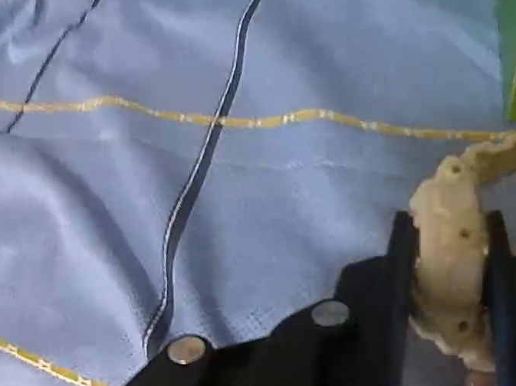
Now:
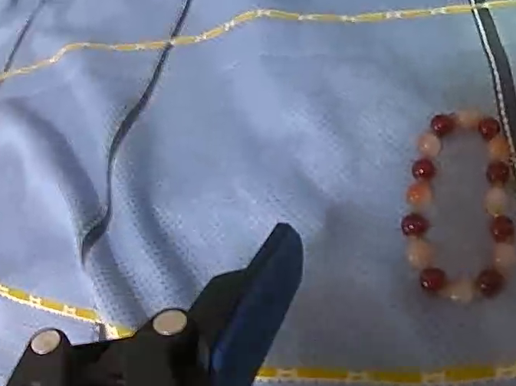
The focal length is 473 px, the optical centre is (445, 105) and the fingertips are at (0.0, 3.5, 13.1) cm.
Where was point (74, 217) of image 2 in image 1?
[132, 307]
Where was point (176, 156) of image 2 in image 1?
[240, 259]
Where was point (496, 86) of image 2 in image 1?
out of view
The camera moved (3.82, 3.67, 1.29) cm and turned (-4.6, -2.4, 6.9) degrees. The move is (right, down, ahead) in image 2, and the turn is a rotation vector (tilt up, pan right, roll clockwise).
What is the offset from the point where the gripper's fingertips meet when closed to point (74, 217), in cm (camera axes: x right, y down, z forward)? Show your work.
Match in image 1: (132, 307)
Lens distortion: too large to triangulate
Depth by eye ≈ 13.9 cm
Right of the camera ≈ -14.6 cm
Down from the camera ≈ 4.4 cm
Offset = (right, down, depth) − fingertips = (-14.6, 4.4, 13.9) − (0.0, 3.5, 13.1) = (-14.6, 0.9, 0.8) cm
Is that point where the fingertips would close? no
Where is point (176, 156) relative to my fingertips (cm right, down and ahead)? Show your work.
Match in image 1: (240, 259)
Lens distortion: too large to triangulate
Depth by eye ≈ 16.5 cm
Right of the camera ≈ -10.7 cm
Down from the camera ≈ 2.0 cm
Offset = (right, down, depth) − fingertips = (-10.7, 2.0, 16.5) − (0.0, 3.5, 13.1) = (-10.7, -1.5, 3.4) cm
Is that point where the fingertips would close? no
